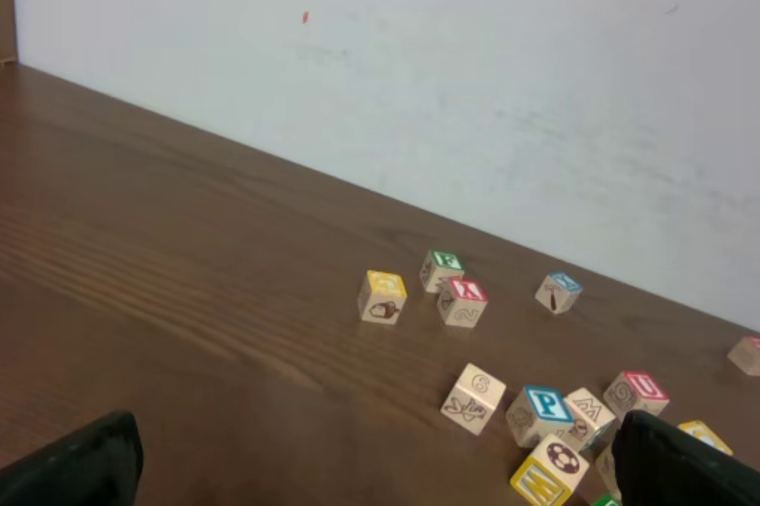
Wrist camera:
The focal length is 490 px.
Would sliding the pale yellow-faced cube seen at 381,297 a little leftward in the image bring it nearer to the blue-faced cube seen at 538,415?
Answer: no
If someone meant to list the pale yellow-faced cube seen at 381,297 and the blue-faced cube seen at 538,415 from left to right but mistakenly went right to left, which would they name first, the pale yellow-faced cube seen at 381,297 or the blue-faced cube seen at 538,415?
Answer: the blue-faced cube
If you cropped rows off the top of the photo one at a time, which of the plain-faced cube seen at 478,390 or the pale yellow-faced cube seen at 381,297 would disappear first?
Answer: the pale yellow-faced cube
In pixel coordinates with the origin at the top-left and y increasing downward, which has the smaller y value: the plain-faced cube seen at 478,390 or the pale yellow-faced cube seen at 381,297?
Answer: the pale yellow-faced cube
